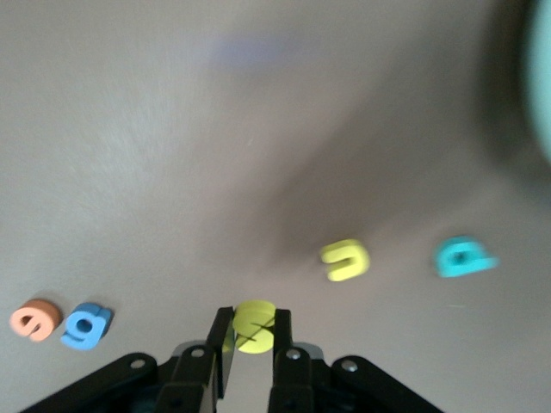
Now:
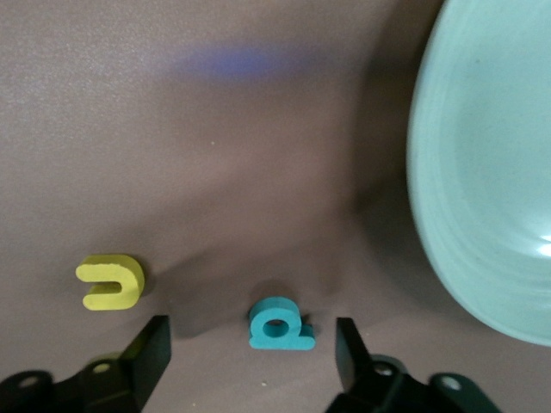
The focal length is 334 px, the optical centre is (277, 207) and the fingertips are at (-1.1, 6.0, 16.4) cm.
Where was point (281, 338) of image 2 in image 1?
[465, 264]
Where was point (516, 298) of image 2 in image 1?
out of view
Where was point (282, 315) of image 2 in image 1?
[459, 249]
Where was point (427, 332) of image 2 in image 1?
out of view
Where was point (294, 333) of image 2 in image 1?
[475, 258]
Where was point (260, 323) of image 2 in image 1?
[443, 258]
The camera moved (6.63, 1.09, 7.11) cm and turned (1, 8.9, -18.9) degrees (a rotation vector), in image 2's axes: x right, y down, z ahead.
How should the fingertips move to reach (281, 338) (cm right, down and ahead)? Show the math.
In image 1: (465, 264)
Lens distortion: small
With the camera's turn undone = (465, 264) rotated by (-1, -8.9, 18.9) degrees = (376, 312)
Disparity in x = 376 - 281 = 95 px
Pixels from centre = 376 - 277 = 99 px
Depth = (focal length * move right - pixels from centre * move ahead) / disparity = (334 * 6.63 - 99 * 7.11) / 95 = (2214.42 - 703.89) / 95 = 1510.53 / 95 = 15.9 cm
Right of the camera = (x - centre x) * depth / focal length = (281 - 277) * 15.9 / 334 = 0.2 cm
Down from the camera = (y - centre y) * depth / focal length = (338 - 207) * 15.9 / 334 = 6.2 cm
From the fingertips = (right, down, depth) - fingertips = (0.2, 6.2, 15.9) - (-1.1, 6.0, 16.4) = (1.3, 0.2, -0.5) cm
Would the fingertips close on that exact spot? yes
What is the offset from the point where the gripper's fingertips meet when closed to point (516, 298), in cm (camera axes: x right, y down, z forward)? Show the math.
In image 1: out of view, so can't triangulate
Depth: about 14.8 cm
Right of the camera = (x - centre x) * depth / focal length = (516 - 277) * 14.8 / 334 = 10.6 cm
Down from the camera = (y - centre y) * depth / focal length = (298 - 207) * 14.8 / 334 = 4.0 cm
From the fingertips = (right, down, depth) - fingertips = (10.6, 4.0, 14.8) - (-1.1, 6.0, 16.4) = (11.7, -2.0, -1.6) cm
Would the fingertips close on that exact spot? no
